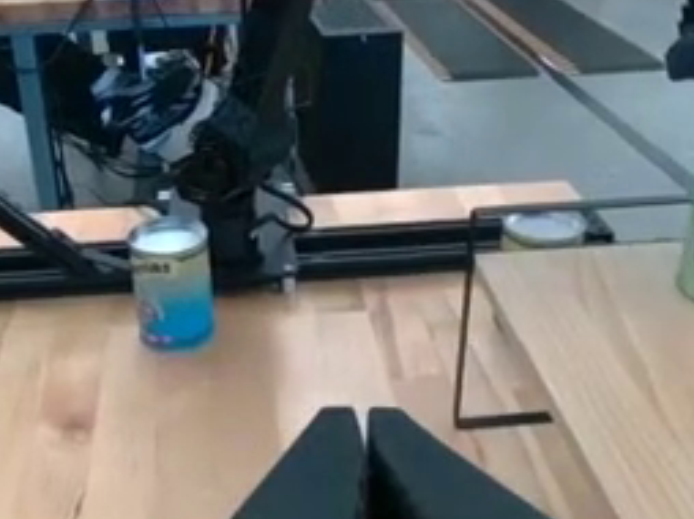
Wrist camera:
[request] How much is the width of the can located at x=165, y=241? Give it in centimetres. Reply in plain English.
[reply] The can located at x=165, y=241 is roughly 6.1 centimetres across.
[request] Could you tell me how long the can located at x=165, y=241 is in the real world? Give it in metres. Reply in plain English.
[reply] At its longest, the can located at x=165, y=241 measures roughly 0.112 metres.
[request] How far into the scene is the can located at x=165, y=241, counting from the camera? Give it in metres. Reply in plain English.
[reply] The z-distance from the camera to the can located at x=165, y=241 is 0.736 metres.
